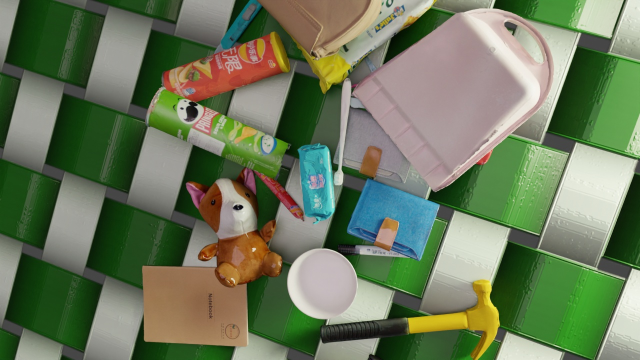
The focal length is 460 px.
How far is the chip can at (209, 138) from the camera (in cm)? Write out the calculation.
Edges: (149, 104), (282, 160)
Actual size across the view ≈ 24.6 cm
Size in the image = sqrt((282 - 149)^2 + (160 - 104)^2) = 144 px
Depth = focal length * actual size / size in the image = 460 * 24.6 / 144 = 78.6 cm
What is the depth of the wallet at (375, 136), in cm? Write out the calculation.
Edges: (344, 144), (409, 164)
Actual size across the view ≈ 11.6 cm
Size in the image = sqrt((409 - 344)^2 + (164 - 144)^2) = 68 px
Depth = focal length * actual size / size in the image = 460 * 11.6 / 68 = 78.5 cm
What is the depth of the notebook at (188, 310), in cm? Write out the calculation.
Edges: (143, 306), (247, 306)
Actual size across the view ≈ 19.5 cm
Size in the image = 247 - 143 = 104 px
Depth = focal length * actual size / size in the image = 460 * 19.5 / 104 = 86.2 cm
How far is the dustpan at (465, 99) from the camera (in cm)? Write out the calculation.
Edges: (393, 143), (535, 28)
Actual size across the view ≈ 29.8 cm
Size in the image = sqrt((535 - 393)^2 + (143 - 28)^2) = 183 px
Depth = focal length * actual size / size in the image = 460 * 29.8 / 183 = 74.9 cm
